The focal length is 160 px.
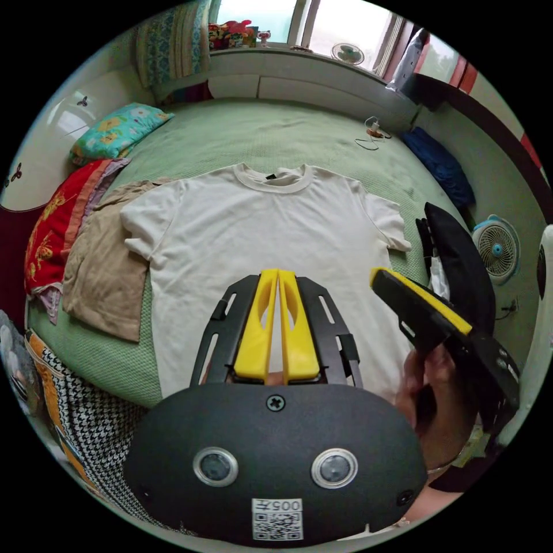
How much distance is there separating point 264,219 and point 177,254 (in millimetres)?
197

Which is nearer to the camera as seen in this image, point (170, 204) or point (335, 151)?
point (170, 204)

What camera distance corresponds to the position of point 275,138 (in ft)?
1.603

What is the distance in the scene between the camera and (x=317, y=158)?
46.4 centimetres

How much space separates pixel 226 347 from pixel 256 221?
0.306 m

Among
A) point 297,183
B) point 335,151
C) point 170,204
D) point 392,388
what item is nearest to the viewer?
point 392,388

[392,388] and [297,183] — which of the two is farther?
[297,183]

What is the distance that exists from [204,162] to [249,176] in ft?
0.587

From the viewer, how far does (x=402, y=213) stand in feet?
1.363

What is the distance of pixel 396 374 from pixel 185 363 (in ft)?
1.396

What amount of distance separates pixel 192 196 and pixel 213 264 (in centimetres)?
19.5

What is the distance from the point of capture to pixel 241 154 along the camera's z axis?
41.4cm

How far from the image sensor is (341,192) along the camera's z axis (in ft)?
1.291

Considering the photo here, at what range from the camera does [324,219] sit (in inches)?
13.96

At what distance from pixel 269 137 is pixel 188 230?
50.5 cm

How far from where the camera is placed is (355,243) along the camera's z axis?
34.2cm

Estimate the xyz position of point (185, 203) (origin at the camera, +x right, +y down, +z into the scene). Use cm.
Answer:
(-22.1, -18.0, 31.8)

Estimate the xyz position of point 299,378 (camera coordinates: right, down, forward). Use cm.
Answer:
(0.8, 4.2, 6.1)

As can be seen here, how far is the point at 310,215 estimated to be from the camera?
0.354 m

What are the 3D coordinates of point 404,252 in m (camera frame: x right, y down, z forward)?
(0.333, -0.072, 0.355)

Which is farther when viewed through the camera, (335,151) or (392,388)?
(335,151)

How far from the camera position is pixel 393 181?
0.493m

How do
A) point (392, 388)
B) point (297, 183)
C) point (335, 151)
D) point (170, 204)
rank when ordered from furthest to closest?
point (335, 151) > point (297, 183) > point (170, 204) > point (392, 388)
